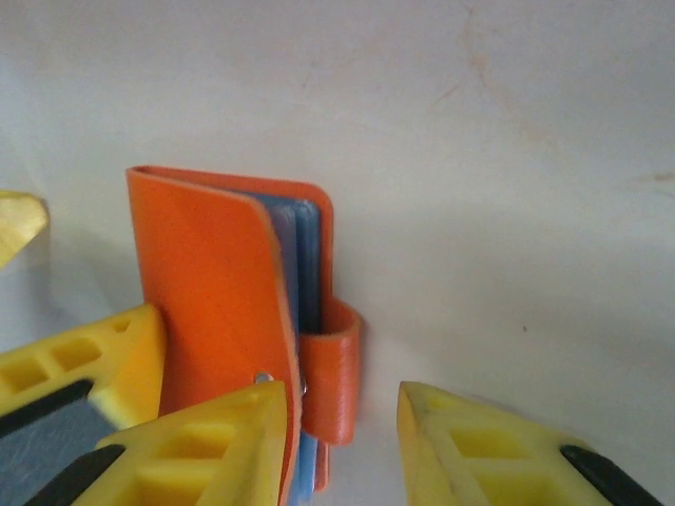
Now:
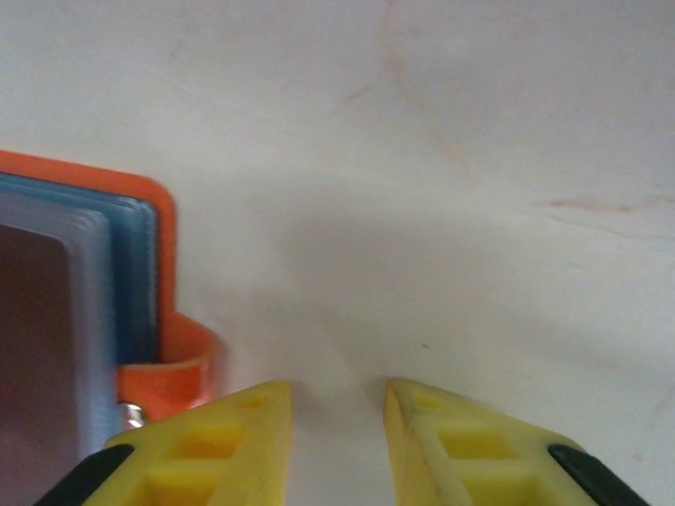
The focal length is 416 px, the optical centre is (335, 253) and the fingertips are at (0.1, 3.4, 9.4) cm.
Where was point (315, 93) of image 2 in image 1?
[412, 98]
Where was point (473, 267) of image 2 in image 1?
[570, 248]
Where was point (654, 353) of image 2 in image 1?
out of view
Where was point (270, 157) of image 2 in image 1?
[381, 158]
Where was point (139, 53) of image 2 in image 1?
[280, 87]
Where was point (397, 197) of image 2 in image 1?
[489, 183]
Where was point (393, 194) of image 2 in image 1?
[486, 180]
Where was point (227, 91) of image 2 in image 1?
[344, 107]
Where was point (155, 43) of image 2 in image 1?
[291, 78]
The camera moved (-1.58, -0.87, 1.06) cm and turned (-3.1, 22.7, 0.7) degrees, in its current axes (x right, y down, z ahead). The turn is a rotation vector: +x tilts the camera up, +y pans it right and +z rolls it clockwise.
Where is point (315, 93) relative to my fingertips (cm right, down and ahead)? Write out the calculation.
Match in image 1: (412, 98)
Lens distortion: small
With the camera's turn undone = (412, 98) rotated by (3.1, -22.7, -0.7) degrees = (243, 70)
Shift in x = 243 - 315 = -72 px
Pixels from centre = 243 - 335 = -92 px
Depth = (focal length * move right - pixels from centre * move ahead) / shift = (416 * (-1.58) - (-92) * 1.06) / (-72) = (-657.28 - (-97.52)) / (-72) = -559.76 / (-72) = 7.8 cm
Right of the camera = (x - centre x) * depth / focal length = (315 - 335) * 7.8 / 416 = -0.4 cm
Down from the camera = (y - centre y) * depth / focal length = (93 - 253) * 7.8 / 416 = -3.0 cm
From the fingertips = (right, down, depth) - fingertips = (-0.4, -3.0, 7.8) - (0.1, 3.4, 9.4) = (-0.5, -6.4, -1.6) cm
Between the fingers? no
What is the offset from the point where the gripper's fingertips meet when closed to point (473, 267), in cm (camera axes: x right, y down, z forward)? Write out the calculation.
Match in image 1: (570, 248)
Lens distortion: small
With the camera's turn undone = (570, 248) rotated by (3.1, -22.7, -0.7) degrees = (384, 226)
Shift in x = 384 - 473 = -89 px
Pixels from centre = 384 - 335 = 49 px
Depth = (focal length * move right - pixels from centre * move ahead) / shift = (416 * (-1.58) - 49 * 1.06) / (-89) = (-657.28 - 51.94) / (-89) = -709.22 / (-89) = 8.0 cm
Right of the camera = (x - centre x) * depth / focal length = (473 - 335) * 8.0 / 416 = 2.7 cm
Down from the camera = (y - centre y) * depth / focal length = (267 - 253) * 8.0 / 416 = 0.3 cm
From the fingertips = (right, down, depth) - fingertips = (2.7, 0.3, 8.0) - (0.1, 3.4, 9.4) = (2.6, -3.1, -1.4) cm
Between the fingers? no
